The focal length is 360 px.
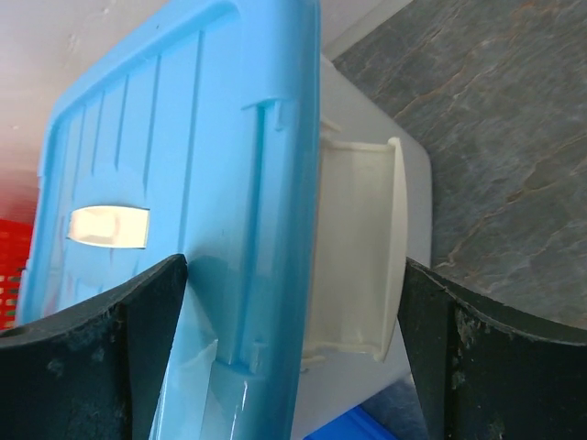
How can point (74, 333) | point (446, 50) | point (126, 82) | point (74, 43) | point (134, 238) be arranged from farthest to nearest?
1. point (74, 43)
2. point (446, 50)
3. point (126, 82)
4. point (134, 238)
5. point (74, 333)

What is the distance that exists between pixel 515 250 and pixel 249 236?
0.19m

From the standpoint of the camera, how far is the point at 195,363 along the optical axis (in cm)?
13.3

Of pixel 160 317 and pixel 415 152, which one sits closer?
pixel 160 317

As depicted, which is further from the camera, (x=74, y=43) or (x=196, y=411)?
(x=74, y=43)

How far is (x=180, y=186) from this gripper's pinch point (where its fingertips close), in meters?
0.06

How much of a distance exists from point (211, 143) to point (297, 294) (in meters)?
0.07

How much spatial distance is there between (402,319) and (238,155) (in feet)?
0.29

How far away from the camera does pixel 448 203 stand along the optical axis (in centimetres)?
25.9

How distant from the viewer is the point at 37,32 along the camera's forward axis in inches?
12.63

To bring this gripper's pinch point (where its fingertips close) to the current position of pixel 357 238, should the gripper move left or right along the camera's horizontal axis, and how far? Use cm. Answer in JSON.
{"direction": "right", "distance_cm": 2.5}

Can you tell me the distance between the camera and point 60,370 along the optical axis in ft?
0.23

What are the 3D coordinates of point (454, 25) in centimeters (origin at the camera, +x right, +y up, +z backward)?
(12.5, 15.1, -27.3)

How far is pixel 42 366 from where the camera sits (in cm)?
6.4

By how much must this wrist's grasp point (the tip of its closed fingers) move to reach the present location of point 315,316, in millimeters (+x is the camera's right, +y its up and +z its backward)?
(10, -15, 25)

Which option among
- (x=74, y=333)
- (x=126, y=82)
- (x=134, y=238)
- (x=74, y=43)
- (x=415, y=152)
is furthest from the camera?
(x=74, y=43)

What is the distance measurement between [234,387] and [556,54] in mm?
268

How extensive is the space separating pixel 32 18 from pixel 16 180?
31.8 centimetres

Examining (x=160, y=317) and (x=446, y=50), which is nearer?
(x=160, y=317)

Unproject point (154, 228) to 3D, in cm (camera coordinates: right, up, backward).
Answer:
(-6.6, -0.4, -17.3)

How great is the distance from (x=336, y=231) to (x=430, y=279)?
35mm

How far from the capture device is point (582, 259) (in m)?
0.20

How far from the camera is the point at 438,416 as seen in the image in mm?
104

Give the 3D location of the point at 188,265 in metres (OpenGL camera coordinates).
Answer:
(-0.043, -0.018, -0.148)

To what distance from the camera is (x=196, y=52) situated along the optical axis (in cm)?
16.5

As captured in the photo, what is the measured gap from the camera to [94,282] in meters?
0.22

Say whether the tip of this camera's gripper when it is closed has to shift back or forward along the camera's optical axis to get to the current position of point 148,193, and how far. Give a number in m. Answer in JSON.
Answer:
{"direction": "forward", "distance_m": 0.033}
